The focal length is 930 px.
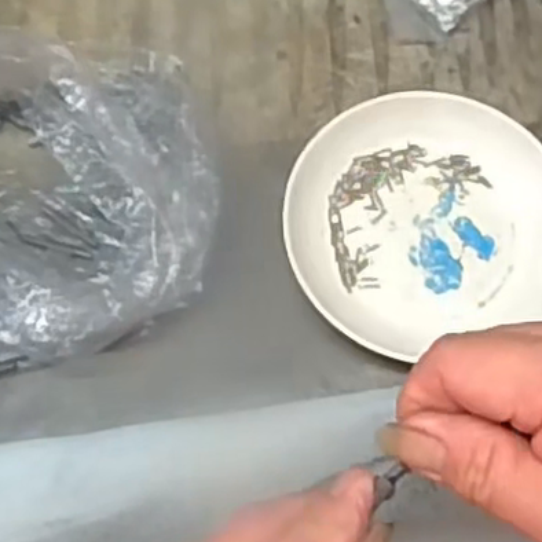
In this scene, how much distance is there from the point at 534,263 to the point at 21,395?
0.714 ft

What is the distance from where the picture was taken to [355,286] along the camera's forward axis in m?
0.391

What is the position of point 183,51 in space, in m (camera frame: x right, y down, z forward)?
(-0.042, -0.105, 0.434)

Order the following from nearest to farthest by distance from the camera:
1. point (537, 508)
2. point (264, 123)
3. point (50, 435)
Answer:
point (537, 508) < point (50, 435) < point (264, 123)

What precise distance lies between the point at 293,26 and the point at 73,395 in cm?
20.0

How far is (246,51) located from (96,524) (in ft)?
0.723

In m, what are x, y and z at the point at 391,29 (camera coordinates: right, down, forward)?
(0.059, -0.118, 0.443)

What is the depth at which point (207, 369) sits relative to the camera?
15.35 inches

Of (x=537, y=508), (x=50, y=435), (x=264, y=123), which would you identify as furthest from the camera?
(x=264, y=123)

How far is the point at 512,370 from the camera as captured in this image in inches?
9.63

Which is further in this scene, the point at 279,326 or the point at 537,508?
the point at 279,326

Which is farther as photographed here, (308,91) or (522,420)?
(308,91)

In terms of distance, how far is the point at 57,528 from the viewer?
353 millimetres

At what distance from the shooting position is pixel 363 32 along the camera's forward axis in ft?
1.446

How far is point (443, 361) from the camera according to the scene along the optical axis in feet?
0.848

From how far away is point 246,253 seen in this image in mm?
398

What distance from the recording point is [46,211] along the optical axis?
40.5 centimetres

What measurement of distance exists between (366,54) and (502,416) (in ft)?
0.780

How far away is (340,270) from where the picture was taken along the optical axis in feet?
1.291

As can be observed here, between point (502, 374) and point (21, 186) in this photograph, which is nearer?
point (502, 374)

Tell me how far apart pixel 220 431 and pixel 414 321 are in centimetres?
9.1

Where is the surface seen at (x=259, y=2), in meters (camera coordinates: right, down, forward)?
(-0.006, -0.132, 0.443)

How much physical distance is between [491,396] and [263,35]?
0.811 feet
